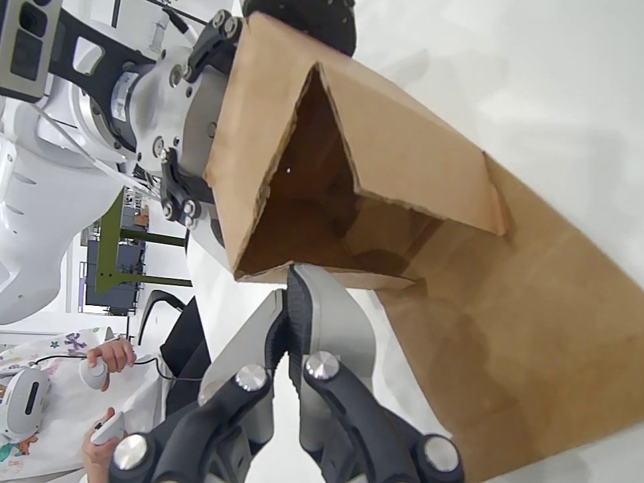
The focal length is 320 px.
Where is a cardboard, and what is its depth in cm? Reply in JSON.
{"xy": [533, 347], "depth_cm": 10.4}
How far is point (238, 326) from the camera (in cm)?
36.2
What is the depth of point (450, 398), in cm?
12.9
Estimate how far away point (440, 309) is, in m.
0.137
